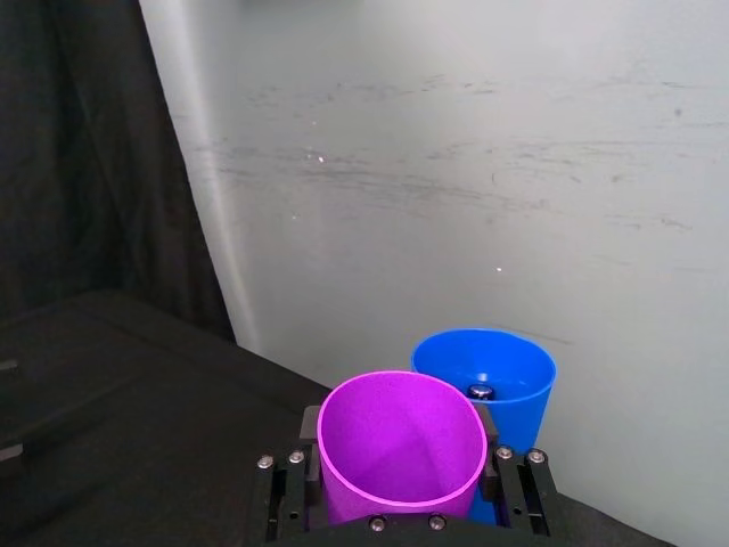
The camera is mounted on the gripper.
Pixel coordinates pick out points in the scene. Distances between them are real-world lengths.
Question: Compute the norm of the vector from pixel (x=354, y=116) to pixel (x=365, y=348).
Answer: 16.7 inches

Question: From this vantage point, how far off is pixel (x=365, y=348)?
Answer: 34.1 inches

Question: distance camera pixel (x=103, y=78)
Answer: 29.9 inches

Question: How far away does pixel (x=622, y=524) sit from the point where this was shot?
Answer: 12.3 inches

Question: Which sits closer to the camera, pixel (x=664, y=174) or pixel (x=354, y=116), in this frame?
Answer: pixel (x=664, y=174)

